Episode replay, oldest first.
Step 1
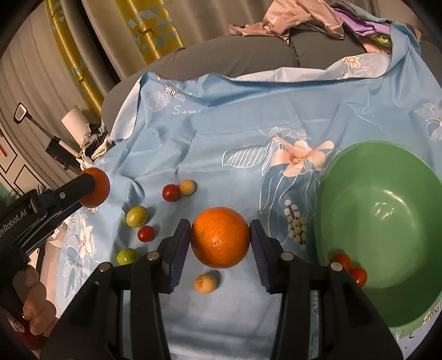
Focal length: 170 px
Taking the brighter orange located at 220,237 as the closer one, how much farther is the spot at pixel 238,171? 16.7 centimeters
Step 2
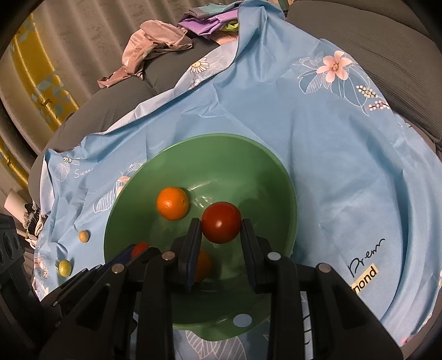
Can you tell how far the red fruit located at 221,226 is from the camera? 10.8 centimeters
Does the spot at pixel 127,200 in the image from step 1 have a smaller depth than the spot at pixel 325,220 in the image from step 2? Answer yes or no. no
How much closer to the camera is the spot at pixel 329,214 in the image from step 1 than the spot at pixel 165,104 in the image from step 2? 30.0 centimeters
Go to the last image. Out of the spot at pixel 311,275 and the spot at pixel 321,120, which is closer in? the spot at pixel 311,275
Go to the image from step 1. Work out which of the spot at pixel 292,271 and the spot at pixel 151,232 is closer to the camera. the spot at pixel 292,271
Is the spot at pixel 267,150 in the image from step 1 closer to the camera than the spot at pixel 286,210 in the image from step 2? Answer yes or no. no
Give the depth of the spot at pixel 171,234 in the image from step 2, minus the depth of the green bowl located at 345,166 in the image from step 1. 6.5 centimeters
